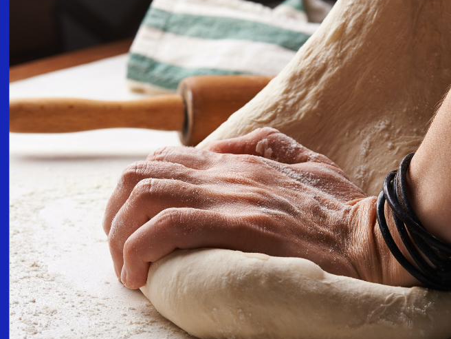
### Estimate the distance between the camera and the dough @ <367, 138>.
Looks like 578 millimeters.

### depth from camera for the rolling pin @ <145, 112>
I'd say 799 millimeters.

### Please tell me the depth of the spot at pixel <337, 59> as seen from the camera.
The spot at pixel <337, 59> sits about 595 millimeters away.

